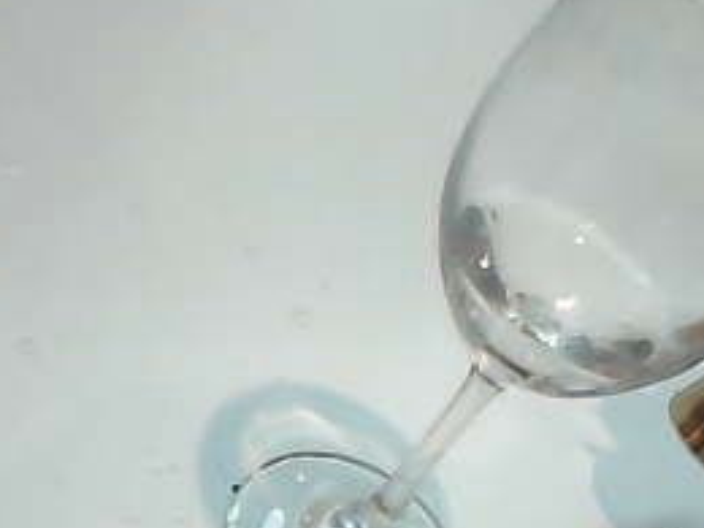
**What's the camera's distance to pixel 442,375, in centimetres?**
approx. 43.8 cm

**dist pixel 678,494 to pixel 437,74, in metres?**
approx. 0.239 m

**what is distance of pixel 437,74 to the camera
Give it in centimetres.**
approx. 59.0 cm

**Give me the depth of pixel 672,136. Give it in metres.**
approx. 0.224 m

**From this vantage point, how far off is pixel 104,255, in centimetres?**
approx. 40.5 cm

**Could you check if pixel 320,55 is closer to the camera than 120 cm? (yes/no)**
yes

